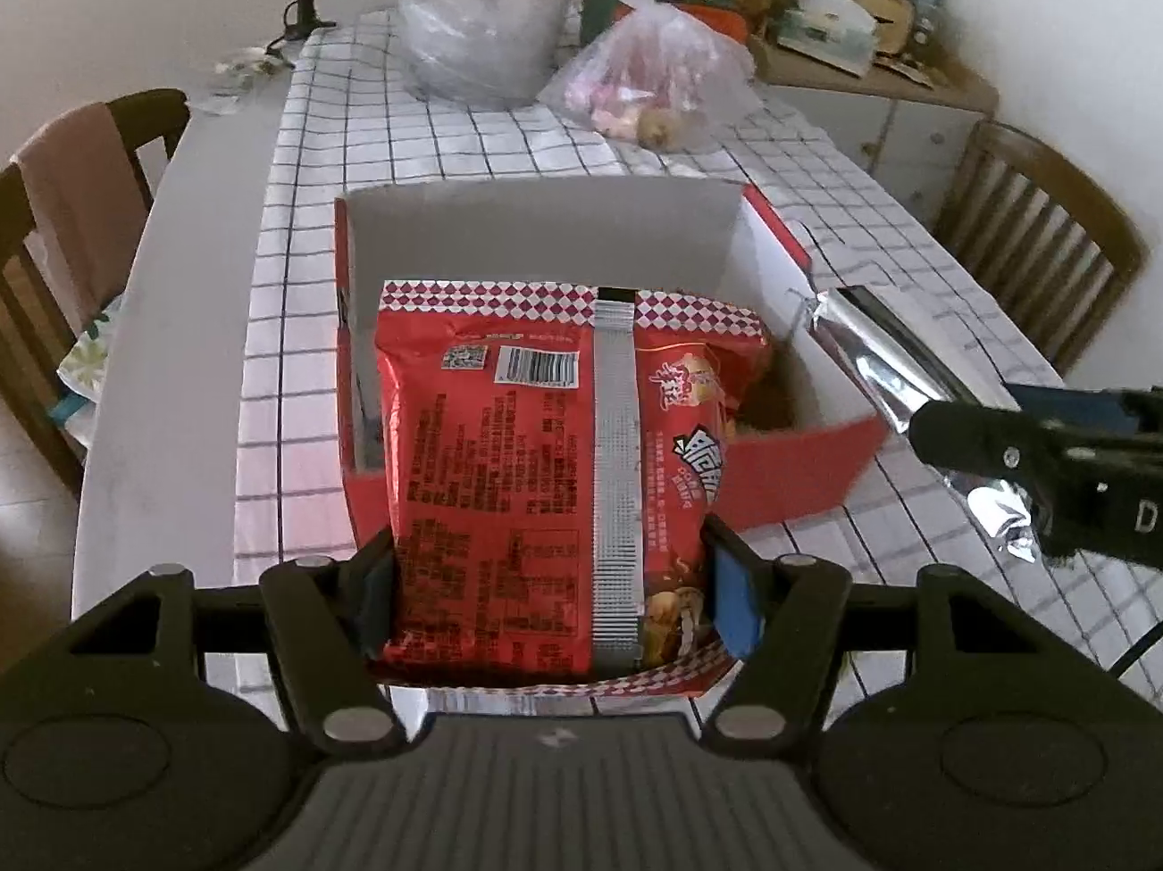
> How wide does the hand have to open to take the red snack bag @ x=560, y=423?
Around 6.9cm
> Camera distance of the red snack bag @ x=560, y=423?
Around 14.4cm
